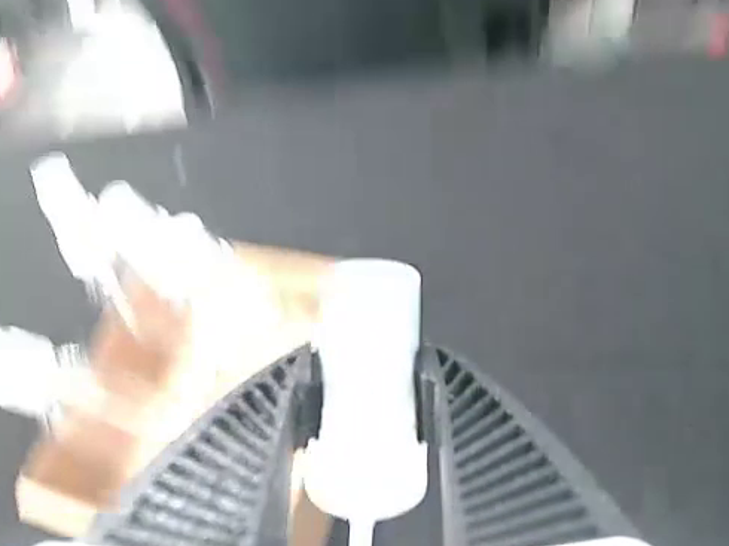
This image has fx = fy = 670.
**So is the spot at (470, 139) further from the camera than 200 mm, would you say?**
Yes

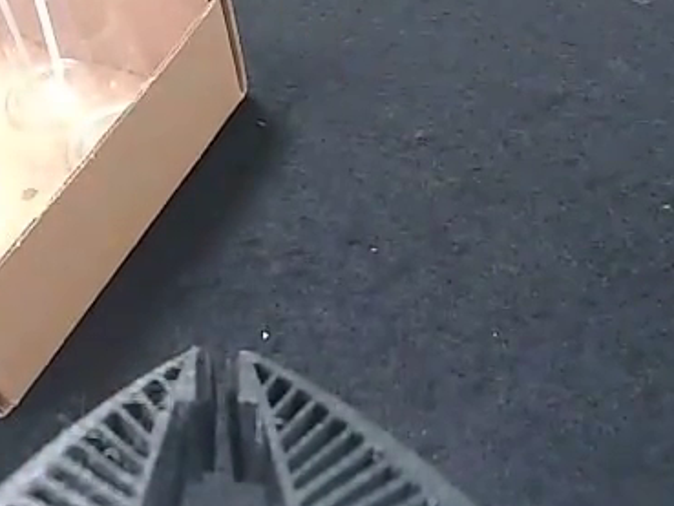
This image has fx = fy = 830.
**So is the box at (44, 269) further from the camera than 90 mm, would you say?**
Yes

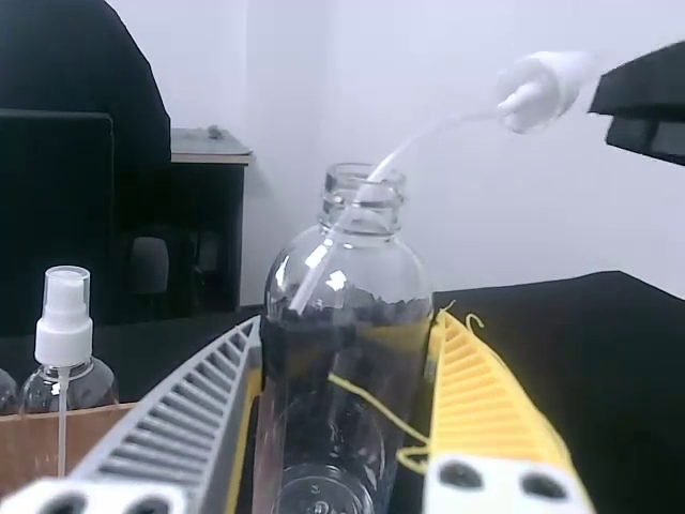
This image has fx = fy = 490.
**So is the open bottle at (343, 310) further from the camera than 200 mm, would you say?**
No

